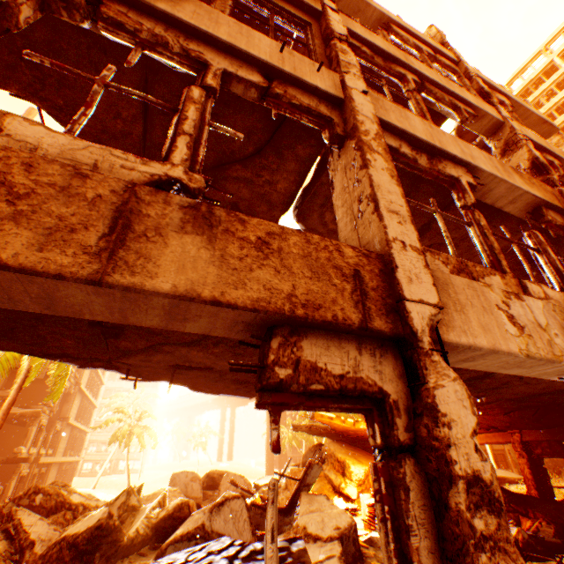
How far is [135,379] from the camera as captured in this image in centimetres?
452

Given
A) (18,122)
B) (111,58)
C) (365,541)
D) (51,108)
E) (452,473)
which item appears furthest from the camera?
(365,541)

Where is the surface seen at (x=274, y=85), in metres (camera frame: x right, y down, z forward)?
(-0.08, -2.16, 3.11)

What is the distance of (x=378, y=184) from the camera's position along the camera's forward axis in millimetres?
2592

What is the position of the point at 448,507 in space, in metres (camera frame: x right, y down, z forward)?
(0.82, 1.12, 1.40)

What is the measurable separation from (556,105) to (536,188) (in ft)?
148

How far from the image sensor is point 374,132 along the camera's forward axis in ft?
10.3

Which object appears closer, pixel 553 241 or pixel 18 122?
pixel 18 122

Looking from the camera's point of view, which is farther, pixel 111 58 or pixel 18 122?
pixel 111 58

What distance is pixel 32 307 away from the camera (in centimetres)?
144

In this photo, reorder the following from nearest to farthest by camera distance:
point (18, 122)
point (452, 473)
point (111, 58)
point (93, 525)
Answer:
point (452, 473) → point (18, 122) → point (111, 58) → point (93, 525)

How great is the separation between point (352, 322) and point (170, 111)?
224 cm

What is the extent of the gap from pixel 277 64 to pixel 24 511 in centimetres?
858

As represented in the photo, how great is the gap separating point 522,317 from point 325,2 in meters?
6.19

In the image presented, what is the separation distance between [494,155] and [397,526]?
8234mm

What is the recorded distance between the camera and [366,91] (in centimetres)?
370

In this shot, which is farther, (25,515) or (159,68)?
(25,515)

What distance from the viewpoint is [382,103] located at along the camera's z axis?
3.94 meters

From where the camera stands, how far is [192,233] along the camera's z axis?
159 centimetres

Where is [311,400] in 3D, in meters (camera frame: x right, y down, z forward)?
(0.16, 0.66, 1.56)

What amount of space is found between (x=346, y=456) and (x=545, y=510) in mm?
7611

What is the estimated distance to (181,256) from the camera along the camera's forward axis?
1.49 metres

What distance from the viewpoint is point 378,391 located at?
170cm
